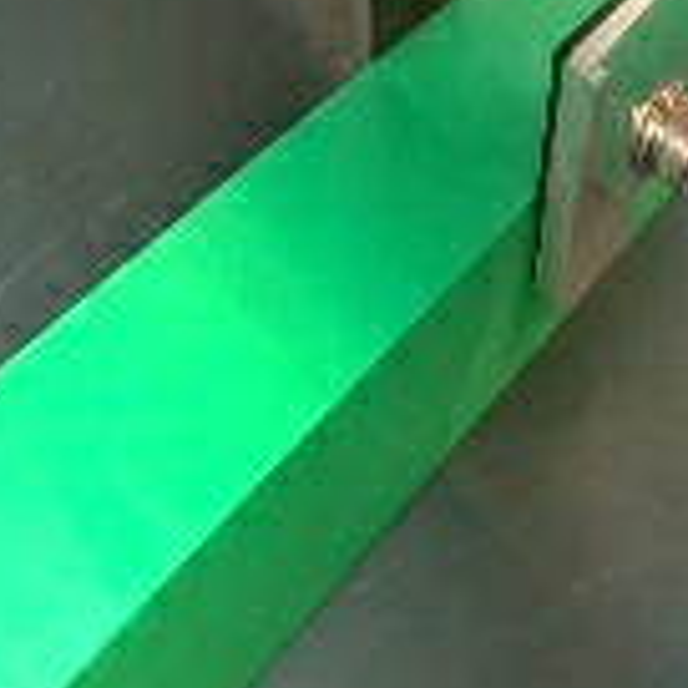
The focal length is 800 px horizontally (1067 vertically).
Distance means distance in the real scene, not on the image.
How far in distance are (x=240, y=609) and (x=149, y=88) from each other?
78 millimetres

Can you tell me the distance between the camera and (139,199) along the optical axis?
15.7 centimetres

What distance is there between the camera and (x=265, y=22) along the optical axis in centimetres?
16.8

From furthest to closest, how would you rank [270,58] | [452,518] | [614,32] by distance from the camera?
[270,58], [452,518], [614,32]

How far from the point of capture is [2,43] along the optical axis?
14.7cm

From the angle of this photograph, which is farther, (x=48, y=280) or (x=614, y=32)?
(x=48, y=280)

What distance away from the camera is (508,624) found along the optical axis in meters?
0.128

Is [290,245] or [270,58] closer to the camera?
[290,245]

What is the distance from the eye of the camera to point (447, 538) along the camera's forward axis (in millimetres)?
137

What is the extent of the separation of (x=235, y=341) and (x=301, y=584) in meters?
0.032

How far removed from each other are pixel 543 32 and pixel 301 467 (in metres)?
0.088

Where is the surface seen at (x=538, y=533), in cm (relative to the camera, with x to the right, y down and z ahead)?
(3.4, 2.5, 13.5)

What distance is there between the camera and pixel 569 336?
0.155 m

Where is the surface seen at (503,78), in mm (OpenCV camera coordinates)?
(32, -40, 154)

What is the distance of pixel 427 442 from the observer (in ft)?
0.469

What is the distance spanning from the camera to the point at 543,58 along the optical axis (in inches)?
6.16

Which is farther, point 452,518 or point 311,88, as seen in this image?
point 311,88

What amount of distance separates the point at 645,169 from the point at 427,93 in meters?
0.045

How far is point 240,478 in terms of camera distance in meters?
0.117

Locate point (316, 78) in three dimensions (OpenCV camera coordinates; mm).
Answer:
(-6, -43, 173)

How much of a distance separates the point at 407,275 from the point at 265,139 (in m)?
0.051

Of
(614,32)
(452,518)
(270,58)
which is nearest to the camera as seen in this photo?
(614,32)
